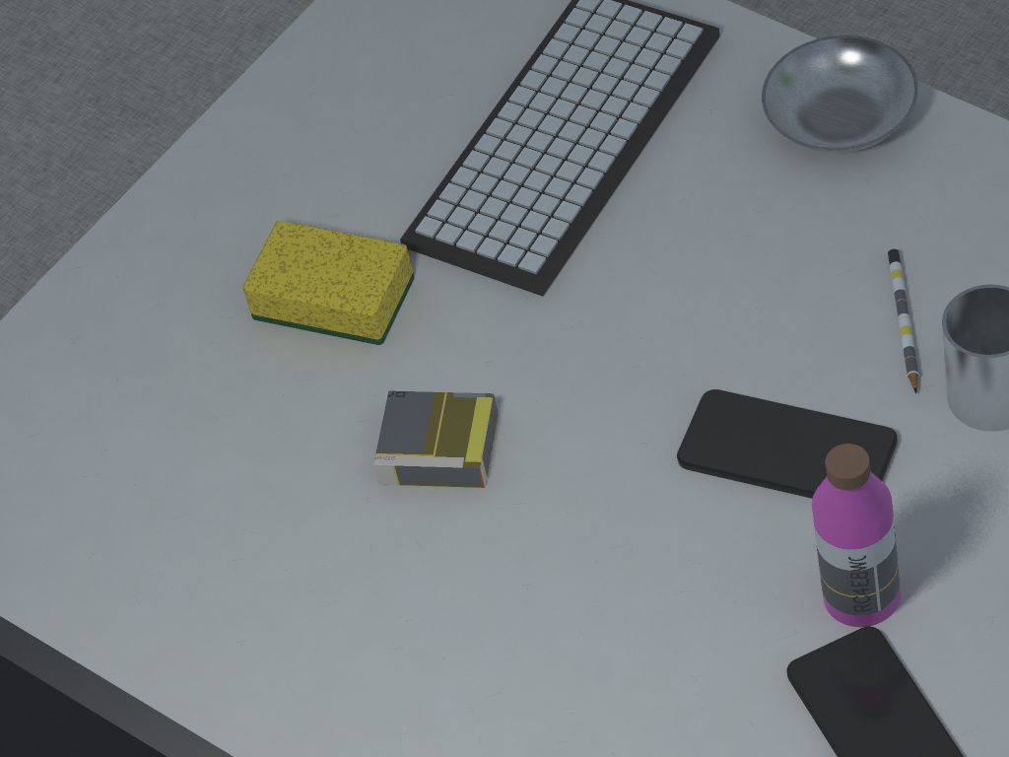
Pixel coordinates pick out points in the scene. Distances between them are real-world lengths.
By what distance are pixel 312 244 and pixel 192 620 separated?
0.335 meters

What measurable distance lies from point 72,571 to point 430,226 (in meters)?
0.401

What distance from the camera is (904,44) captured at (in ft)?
12.060

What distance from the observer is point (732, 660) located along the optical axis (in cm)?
241.8

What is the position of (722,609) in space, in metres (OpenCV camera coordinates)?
(0.157, 0.167, 2.446)

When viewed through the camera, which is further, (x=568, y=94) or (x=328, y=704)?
(x=568, y=94)

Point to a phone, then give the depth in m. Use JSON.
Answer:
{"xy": [774, 443], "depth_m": 2.522}

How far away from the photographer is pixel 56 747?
199.6cm

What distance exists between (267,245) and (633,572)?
42.1 cm

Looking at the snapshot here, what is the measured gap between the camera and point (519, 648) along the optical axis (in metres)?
2.451

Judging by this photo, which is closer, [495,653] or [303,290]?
[495,653]

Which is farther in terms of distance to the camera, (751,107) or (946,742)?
(751,107)

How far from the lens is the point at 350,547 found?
2529 mm

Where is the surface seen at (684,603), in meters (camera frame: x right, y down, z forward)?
(0.130, 0.163, 2.454)

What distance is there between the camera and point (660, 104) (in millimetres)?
2741

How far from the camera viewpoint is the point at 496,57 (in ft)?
9.252

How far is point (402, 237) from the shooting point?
2694 millimetres

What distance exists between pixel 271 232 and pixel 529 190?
0.208 metres

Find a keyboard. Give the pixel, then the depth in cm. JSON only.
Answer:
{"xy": [560, 141], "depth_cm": 272.8}
